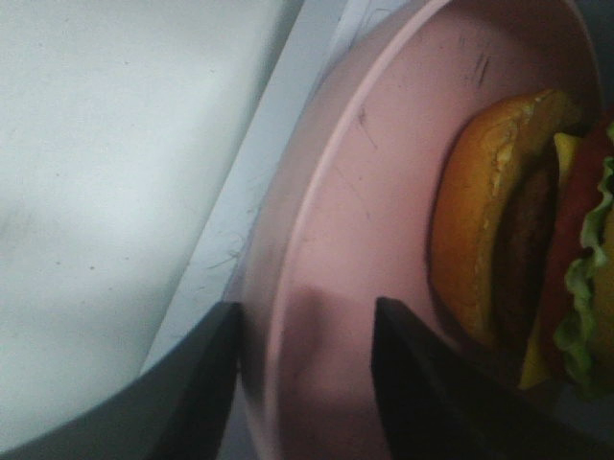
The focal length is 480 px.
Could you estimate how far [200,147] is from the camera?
0.192 metres

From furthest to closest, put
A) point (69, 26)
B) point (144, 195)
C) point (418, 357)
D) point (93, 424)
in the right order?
point (144, 195) > point (69, 26) > point (418, 357) > point (93, 424)

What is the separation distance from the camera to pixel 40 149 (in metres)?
0.158

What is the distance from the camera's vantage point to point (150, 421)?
0.068 meters

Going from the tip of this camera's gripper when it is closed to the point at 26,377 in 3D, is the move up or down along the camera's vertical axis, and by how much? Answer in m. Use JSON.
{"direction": "down", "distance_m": 0.027}

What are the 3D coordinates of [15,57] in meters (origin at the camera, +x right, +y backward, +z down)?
(-0.090, -0.149, -0.048)

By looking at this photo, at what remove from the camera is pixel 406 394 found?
0.305 feet

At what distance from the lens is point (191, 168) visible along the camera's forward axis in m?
0.191

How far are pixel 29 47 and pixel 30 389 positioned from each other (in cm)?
11.6

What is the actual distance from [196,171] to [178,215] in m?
0.019

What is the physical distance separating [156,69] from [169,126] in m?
0.021

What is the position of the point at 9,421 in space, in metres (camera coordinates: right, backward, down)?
(-0.103, -0.167, 0.073)

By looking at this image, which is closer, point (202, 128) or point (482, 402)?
point (482, 402)

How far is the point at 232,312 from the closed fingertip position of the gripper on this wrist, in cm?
2.3

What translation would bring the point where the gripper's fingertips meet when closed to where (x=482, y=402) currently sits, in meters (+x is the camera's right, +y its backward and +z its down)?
(0.027, 0.046, -0.002)

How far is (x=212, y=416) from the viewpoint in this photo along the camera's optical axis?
88 millimetres

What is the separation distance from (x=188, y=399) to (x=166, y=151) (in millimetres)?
126

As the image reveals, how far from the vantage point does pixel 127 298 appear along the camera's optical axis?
0.185 meters

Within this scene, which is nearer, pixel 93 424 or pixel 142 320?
pixel 93 424

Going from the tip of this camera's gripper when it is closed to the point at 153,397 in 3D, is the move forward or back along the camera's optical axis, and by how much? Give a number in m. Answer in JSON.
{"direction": "back", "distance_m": 0.045}

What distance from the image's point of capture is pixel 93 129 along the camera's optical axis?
167 mm

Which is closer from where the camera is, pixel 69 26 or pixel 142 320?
pixel 69 26

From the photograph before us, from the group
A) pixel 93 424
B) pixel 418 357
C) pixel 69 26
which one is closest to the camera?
pixel 93 424

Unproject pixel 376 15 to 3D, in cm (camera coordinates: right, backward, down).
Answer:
(2.4, -16.4, -6.7)

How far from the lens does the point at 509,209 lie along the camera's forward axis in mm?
184
